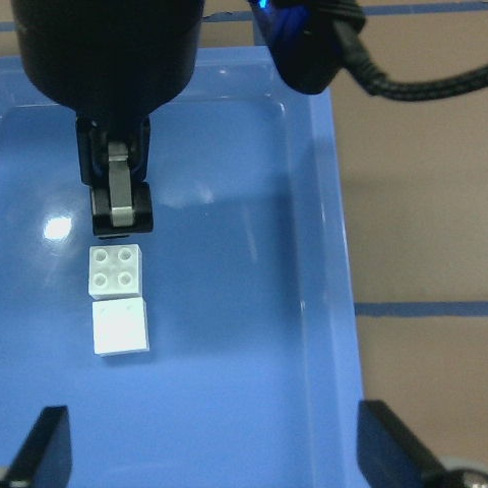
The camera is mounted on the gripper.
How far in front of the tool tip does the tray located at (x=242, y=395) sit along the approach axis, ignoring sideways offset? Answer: around 12.6 cm
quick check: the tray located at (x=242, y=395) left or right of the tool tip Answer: right
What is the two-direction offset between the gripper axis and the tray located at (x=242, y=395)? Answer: right 2.9 cm, then down 5.0 cm
